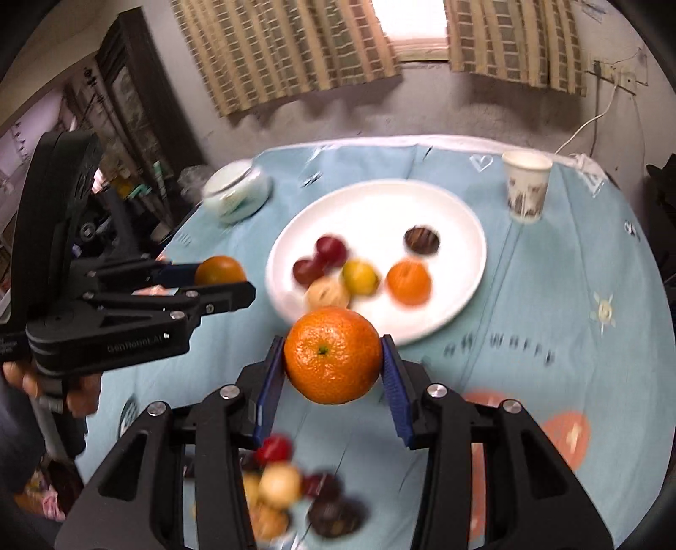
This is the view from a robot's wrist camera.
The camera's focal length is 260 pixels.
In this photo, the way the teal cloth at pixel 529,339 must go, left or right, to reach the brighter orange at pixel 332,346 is left.
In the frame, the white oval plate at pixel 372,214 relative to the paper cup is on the left.
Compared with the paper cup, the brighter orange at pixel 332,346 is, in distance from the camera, closer.
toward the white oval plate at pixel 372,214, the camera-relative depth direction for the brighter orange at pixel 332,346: farther
